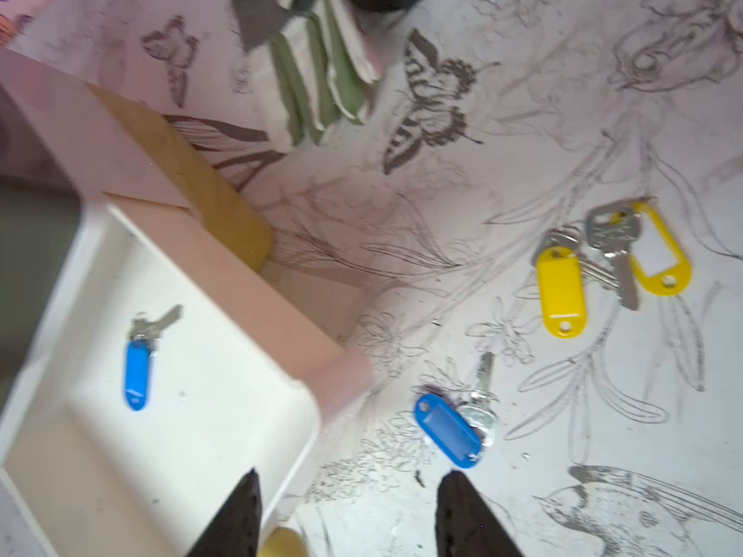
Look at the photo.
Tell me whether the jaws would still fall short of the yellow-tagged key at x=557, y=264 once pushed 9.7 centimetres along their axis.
yep
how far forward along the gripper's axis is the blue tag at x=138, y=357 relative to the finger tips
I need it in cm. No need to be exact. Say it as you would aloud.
fifteen centimetres
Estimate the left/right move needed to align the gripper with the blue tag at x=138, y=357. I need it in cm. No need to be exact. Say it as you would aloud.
left fifteen centimetres
